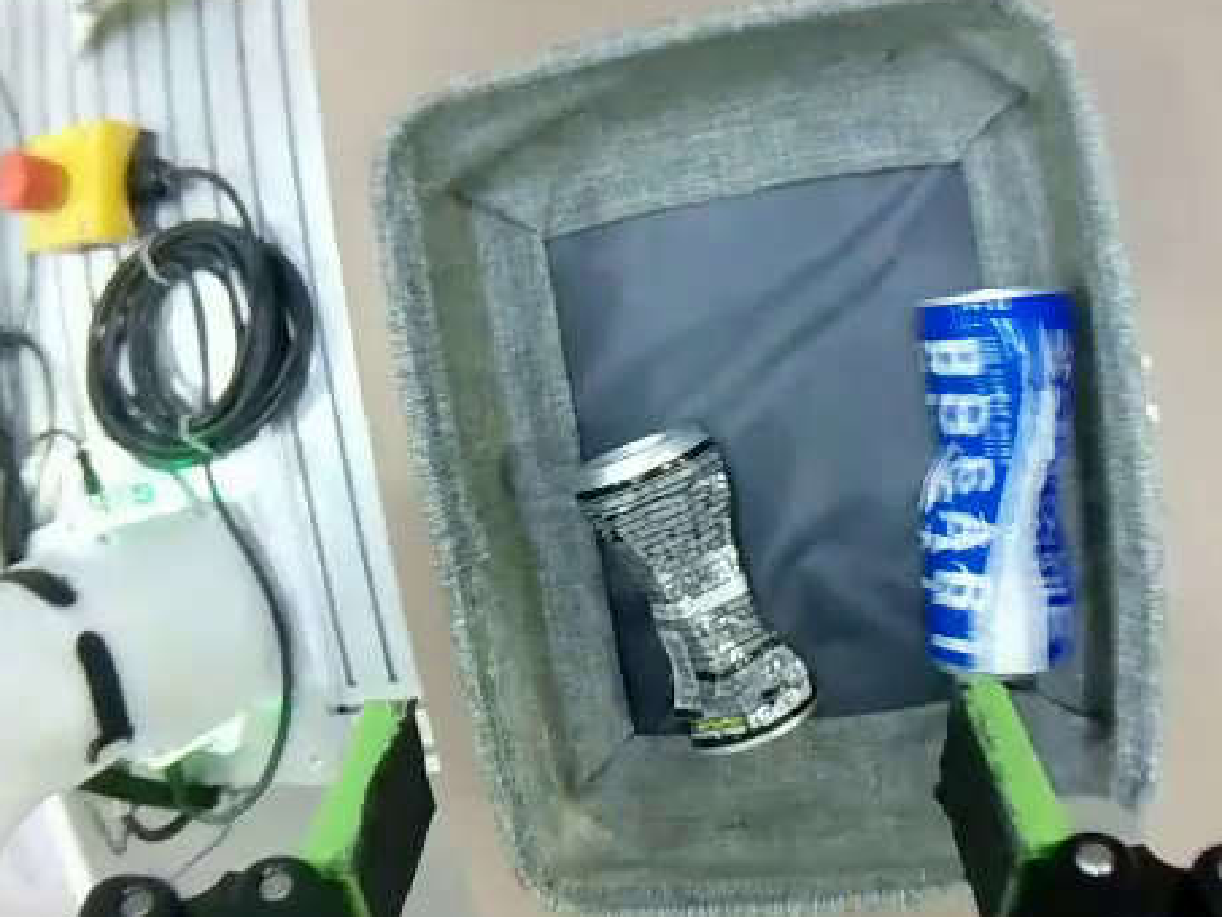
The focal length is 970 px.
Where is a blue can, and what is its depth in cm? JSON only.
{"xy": [994, 476], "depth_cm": 29.7}
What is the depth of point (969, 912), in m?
0.369
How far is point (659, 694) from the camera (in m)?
0.370
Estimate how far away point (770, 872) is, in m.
0.321
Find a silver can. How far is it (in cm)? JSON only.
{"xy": [700, 592], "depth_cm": 32.9}
